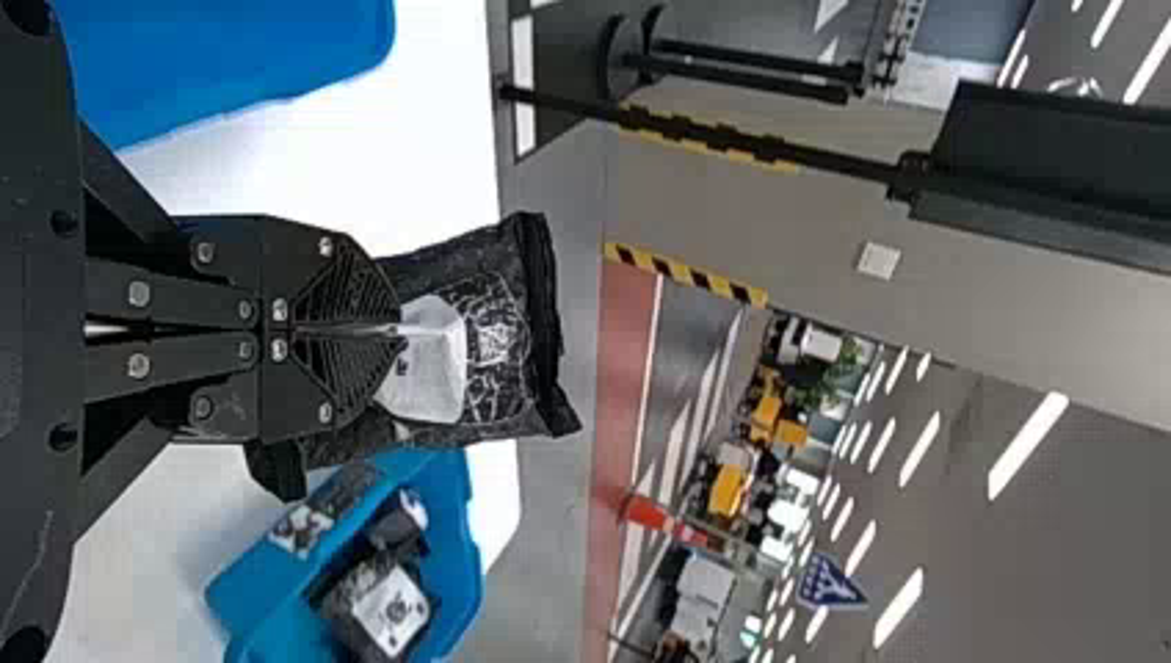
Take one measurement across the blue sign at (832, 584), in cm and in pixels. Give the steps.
True size ≈ 38.4 cm
Opposite edges: (832, 559), (832, 609)
Size in pixels = 609 - 559 = 50 px
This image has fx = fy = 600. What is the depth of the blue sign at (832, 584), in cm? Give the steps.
Distance from the camera = focal length · true size / size in pixels = 600 · 38.4 / 50 = 460.8 cm
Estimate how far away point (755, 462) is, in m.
8.79
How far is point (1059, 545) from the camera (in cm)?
350.4
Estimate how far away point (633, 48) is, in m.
2.41
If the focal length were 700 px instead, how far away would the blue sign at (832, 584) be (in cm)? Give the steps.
Distance from the camera = focal length · true size / size in pixels = 700 · 38.4 / 50 = 537.6 cm
